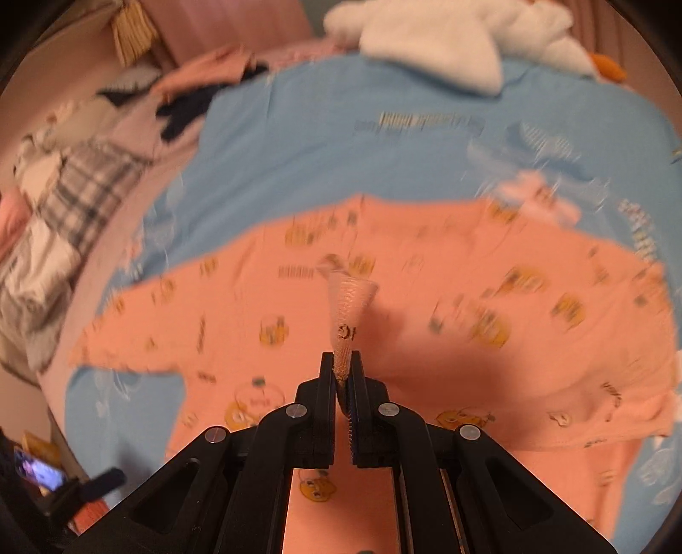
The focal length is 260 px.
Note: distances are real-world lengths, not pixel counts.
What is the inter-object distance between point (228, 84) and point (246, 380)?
0.65 metres

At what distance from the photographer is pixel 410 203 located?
21.9cm

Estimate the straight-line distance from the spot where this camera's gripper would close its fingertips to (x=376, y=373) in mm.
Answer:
33

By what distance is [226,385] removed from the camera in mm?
174

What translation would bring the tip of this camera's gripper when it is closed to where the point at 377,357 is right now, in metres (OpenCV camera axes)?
(0.022, 0.003, 0.027)

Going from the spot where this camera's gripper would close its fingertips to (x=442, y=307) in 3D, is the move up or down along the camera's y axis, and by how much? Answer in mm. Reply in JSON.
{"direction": "up", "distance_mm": 27}

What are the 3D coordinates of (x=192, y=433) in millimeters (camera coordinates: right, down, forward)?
(-113, 107, 156)

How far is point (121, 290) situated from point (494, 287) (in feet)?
1.55

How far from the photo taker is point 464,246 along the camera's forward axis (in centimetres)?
17.6

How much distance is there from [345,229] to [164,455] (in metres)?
0.26

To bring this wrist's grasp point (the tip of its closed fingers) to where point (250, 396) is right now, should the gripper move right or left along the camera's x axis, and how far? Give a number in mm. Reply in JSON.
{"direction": "left", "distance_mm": 63}

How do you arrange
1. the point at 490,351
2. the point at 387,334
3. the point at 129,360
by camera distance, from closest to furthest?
the point at 490,351 < the point at 387,334 < the point at 129,360

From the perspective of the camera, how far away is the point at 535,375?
11.8 cm

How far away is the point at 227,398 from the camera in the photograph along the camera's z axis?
168 millimetres

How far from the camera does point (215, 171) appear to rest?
1.263 feet

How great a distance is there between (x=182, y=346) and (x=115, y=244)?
1.483 feet

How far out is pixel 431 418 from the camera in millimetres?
129

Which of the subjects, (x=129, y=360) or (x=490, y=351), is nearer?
(x=490, y=351)

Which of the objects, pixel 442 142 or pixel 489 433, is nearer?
pixel 489 433

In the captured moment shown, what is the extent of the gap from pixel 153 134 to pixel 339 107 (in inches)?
25.85

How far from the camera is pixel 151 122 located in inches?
22.08

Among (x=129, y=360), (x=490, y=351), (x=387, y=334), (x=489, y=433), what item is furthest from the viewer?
(x=129, y=360)

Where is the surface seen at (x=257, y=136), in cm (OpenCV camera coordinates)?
(-14.6, -27.7, 39.0)

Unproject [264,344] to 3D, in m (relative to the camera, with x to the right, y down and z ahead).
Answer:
(-0.055, 0.038, 0.184)

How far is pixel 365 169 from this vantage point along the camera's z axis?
26.1 centimetres

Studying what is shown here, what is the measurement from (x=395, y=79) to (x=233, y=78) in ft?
1.30

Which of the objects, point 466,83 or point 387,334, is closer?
point 387,334
